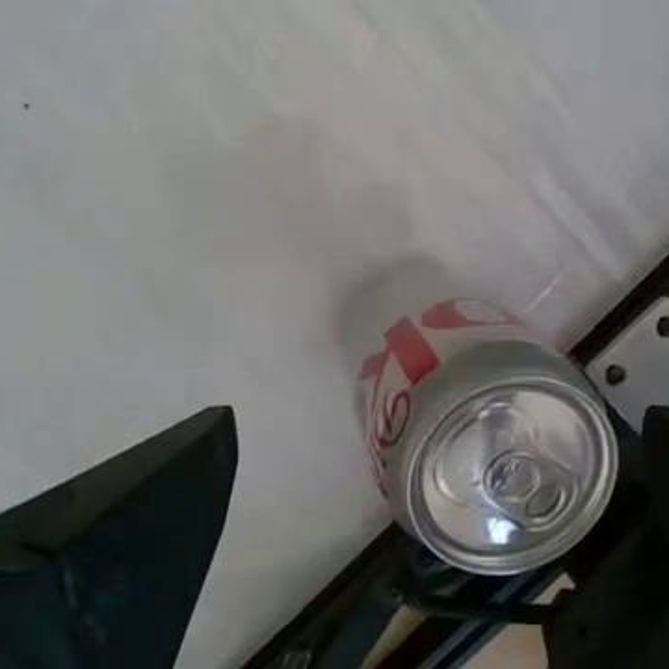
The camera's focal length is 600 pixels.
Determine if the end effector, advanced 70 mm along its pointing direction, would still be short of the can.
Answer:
Nope
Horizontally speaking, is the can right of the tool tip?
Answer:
Yep
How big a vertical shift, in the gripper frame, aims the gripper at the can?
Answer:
26 mm down
